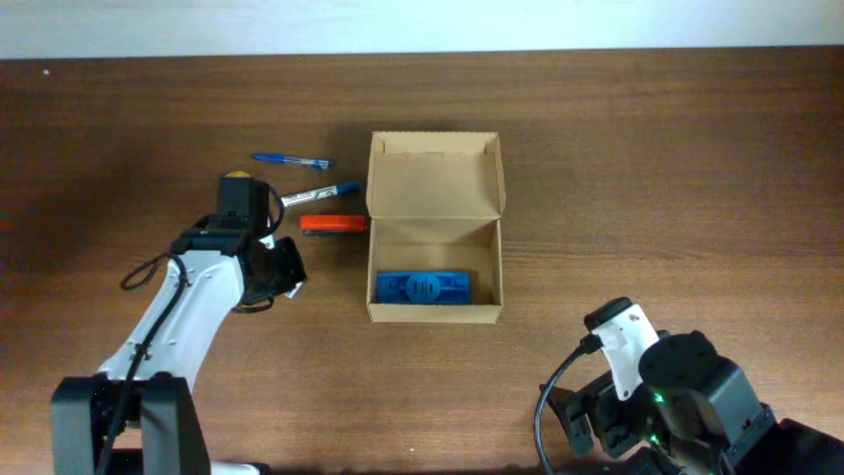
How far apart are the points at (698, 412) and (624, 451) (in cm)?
14.3
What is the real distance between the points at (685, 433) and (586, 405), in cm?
10.6
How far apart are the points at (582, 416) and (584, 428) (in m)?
0.013
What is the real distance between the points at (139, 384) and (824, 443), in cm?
48.6
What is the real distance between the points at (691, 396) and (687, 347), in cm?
4.1
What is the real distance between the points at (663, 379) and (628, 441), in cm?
14.5
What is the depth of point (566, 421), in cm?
55.0
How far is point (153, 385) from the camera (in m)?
0.437
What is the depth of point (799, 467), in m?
0.404
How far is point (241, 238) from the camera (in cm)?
61.8
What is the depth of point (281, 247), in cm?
80.1
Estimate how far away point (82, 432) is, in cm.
42.8
